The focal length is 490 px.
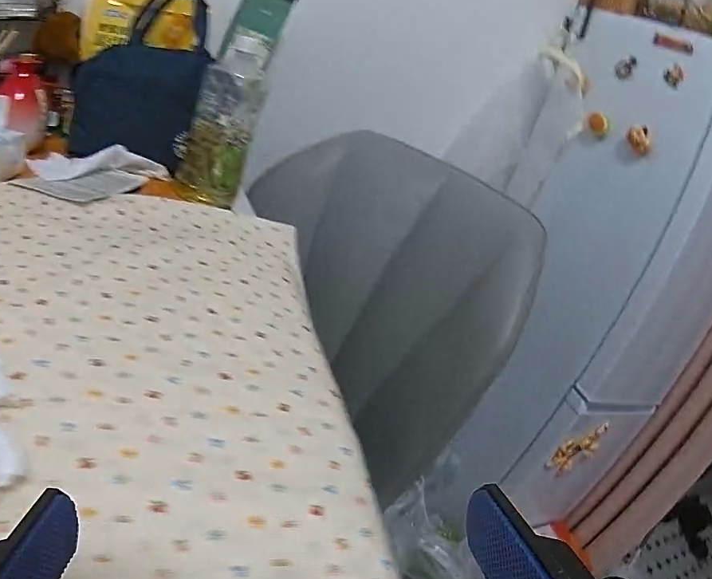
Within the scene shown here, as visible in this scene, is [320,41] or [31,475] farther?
[320,41]

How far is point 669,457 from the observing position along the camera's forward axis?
1.13 m

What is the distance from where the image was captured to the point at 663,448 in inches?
44.84

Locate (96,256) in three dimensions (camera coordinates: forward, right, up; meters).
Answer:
(0.400, -0.232, 0.035)

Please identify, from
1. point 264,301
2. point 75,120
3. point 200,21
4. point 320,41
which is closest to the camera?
point 264,301

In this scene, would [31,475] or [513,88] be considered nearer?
[31,475]

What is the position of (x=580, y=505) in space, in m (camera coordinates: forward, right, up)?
(1.318, 0.734, -0.633)

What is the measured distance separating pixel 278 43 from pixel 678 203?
875 mm

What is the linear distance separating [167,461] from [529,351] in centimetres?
102.8

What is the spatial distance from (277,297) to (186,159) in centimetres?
27.4

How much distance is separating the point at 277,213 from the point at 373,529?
22.42 inches

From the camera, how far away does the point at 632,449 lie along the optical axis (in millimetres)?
1223

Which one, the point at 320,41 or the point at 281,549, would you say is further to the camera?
the point at 320,41

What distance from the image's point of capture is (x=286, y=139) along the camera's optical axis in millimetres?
1051

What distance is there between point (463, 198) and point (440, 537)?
0.74 m

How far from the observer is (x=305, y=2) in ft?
3.00

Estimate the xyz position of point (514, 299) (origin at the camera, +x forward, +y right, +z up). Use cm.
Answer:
(58.8, 19.7, -0.8)

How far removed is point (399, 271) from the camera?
2.390 ft

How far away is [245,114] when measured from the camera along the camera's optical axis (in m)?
0.59

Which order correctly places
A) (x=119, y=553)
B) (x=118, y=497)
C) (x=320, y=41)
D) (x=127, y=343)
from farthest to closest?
1. (x=320, y=41)
2. (x=127, y=343)
3. (x=118, y=497)
4. (x=119, y=553)

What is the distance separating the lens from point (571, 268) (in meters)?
1.05

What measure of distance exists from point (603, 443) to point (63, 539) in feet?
4.29

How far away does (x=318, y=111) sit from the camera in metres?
1.04
